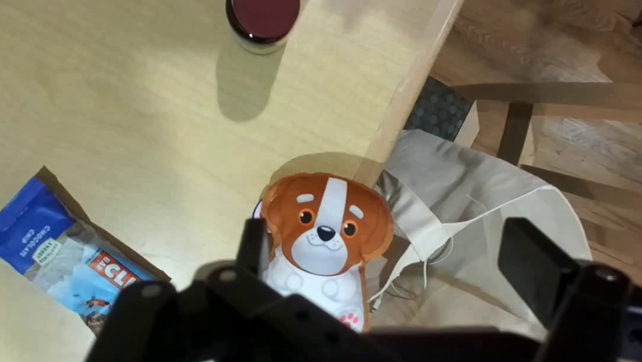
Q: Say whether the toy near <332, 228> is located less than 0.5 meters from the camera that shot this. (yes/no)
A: Yes
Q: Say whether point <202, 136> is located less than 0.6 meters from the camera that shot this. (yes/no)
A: Yes
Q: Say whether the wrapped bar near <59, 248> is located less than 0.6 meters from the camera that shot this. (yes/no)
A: Yes
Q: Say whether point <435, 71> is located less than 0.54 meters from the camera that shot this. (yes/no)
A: No
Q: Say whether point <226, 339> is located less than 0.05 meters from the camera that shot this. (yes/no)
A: No
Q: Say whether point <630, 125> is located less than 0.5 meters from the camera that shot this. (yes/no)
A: No
